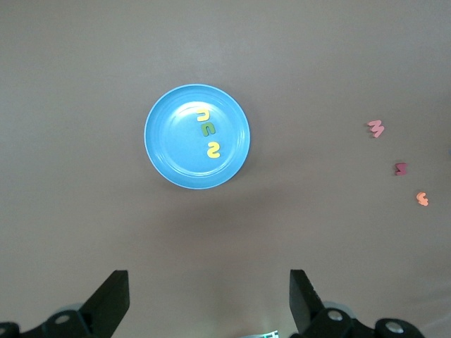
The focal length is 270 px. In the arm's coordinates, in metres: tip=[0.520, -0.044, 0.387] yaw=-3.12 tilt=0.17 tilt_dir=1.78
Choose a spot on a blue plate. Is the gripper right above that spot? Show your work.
Blue plate: pixel (196, 129)
Spot straight below the gripper: (215, 154)
Offset right in the image ≈ -0.036 m
Offset up in the image ≈ 0.047 m
Image right, in the arm's axes = (cos(yaw), sin(yaw)) = (cos(-3.12), sin(-3.12)) = (-1.000, -0.022)
Image up, in the arm's axes = (-sin(yaw), cos(yaw)) = (0.022, -1.000)
Move = offset right * image right + offset up * image up = -0.036 * (-1.000, -0.022) + 0.047 * (0.022, -1.000) = (0.037, -0.046) m
New position = tip + move = (0.520, -0.044) + (0.037, -0.046) = (0.557, -0.090) m
Length of the move = sqrt(0.037^2 + (-0.046)^2) = 0.059 m
Lined up (within 0.02 m)? 0.059 >= 0.02, so no
